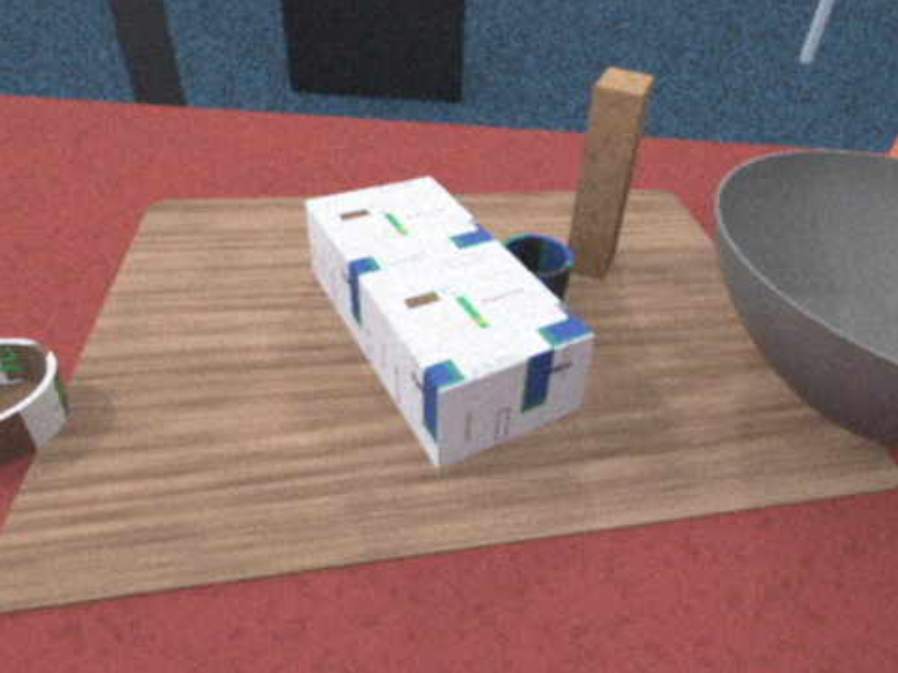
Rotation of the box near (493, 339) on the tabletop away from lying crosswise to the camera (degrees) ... 62°
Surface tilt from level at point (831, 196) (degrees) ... 63°
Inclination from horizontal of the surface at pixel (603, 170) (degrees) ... 90°
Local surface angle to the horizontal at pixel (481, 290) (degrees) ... 0°
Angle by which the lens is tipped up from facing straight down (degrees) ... 49°
